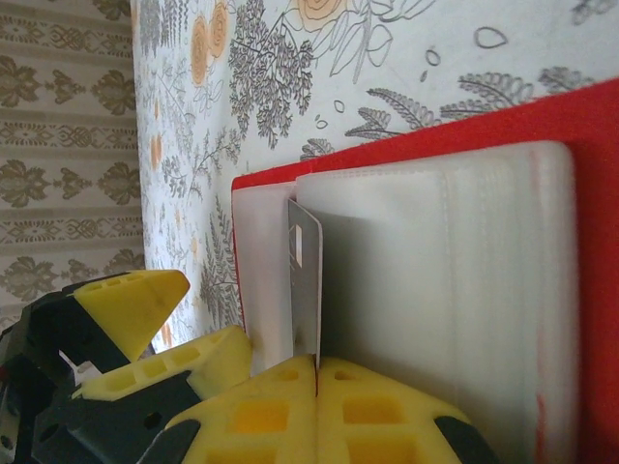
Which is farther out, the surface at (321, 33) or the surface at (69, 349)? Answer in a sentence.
Of the two, the surface at (321, 33) and the surface at (69, 349), the farther is the surface at (69, 349).
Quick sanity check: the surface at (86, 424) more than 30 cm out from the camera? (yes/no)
no
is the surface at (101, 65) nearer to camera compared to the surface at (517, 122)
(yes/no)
no
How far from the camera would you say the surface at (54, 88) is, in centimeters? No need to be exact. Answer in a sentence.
The distance from the camera to the surface at (54, 88) comes out to 55 cm.
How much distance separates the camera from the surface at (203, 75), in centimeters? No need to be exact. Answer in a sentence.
Seen from the camera, the surface at (203, 75) lies at a depth of 23 cm.
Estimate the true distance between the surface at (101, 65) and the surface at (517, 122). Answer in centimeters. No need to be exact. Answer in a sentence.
The surface at (101, 65) and the surface at (517, 122) are 67 cm apart.
